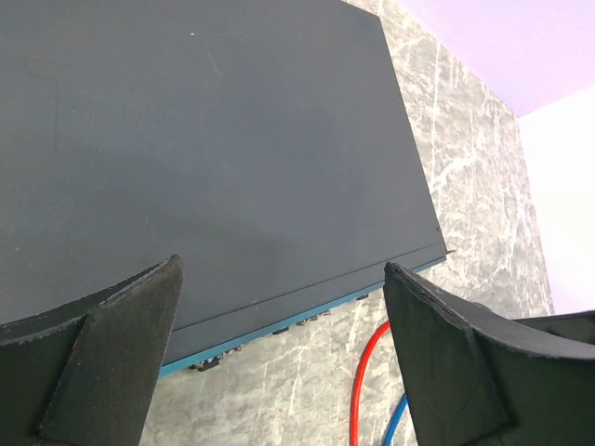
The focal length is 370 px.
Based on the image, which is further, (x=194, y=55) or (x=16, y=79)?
(x=194, y=55)

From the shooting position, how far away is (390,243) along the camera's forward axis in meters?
0.334

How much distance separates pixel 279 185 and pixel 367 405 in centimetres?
21.8

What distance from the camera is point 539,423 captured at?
5.8 cm

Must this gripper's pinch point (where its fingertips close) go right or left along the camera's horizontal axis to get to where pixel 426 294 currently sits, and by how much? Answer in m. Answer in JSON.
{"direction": "right", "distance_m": 0.044}

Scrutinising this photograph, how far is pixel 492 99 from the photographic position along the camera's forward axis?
738mm

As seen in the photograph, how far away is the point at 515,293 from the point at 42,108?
0.662m

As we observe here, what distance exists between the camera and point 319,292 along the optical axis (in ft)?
0.875

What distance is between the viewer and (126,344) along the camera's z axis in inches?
4.05

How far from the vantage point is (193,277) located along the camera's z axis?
0.689 feet

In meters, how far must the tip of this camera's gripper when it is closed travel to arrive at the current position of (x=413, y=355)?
0.060

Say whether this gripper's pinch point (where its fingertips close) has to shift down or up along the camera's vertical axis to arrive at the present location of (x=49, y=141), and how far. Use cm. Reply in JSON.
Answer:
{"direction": "up", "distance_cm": 5.9}

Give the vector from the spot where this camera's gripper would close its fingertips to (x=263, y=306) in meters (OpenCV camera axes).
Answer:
(-0.015, 0.034, 0.085)

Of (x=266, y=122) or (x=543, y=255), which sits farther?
(x=543, y=255)

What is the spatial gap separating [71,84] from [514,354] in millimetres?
224

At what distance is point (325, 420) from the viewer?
0.297 metres

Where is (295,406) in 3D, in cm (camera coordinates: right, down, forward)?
(-0.1, 14.1, 28.2)

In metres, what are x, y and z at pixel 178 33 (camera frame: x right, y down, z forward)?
(-0.079, -0.127, 0.240)

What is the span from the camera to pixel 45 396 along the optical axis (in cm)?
7.0

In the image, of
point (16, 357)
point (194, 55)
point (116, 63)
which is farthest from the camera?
point (194, 55)

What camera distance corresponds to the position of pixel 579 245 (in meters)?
0.700

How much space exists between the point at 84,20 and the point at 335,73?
0.690 feet

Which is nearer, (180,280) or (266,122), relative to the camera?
(180,280)

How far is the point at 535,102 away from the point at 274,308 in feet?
2.753

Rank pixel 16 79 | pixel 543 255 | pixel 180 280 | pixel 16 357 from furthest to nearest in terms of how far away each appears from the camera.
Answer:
pixel 543 255 → pixel 16 79 → pixel 180 280 → pixel 16 357

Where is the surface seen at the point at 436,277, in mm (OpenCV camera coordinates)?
(174, 65, 451)

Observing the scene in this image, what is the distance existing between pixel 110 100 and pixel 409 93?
429 mm
